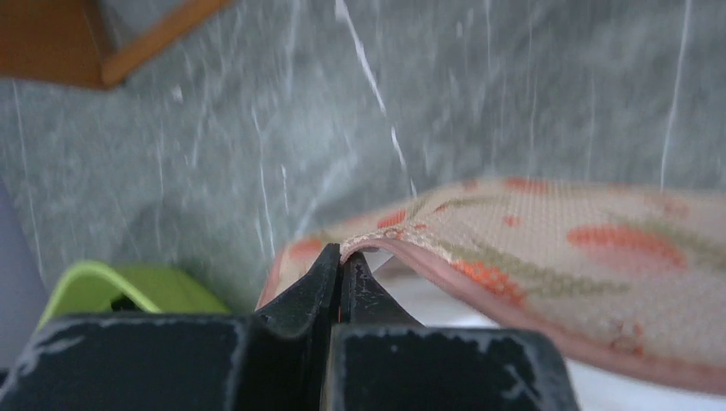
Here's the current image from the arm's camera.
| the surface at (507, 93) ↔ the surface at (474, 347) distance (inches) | 9.6 |
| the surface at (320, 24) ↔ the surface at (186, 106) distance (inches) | 6.1 |
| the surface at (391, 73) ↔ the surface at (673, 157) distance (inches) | 7.3 |
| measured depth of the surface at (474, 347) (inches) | 1.3 |
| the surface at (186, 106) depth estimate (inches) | 13.6 |
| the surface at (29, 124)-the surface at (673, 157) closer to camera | surface at (673, 157) |
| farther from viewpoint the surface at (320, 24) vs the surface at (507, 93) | surface at (320, 24) |
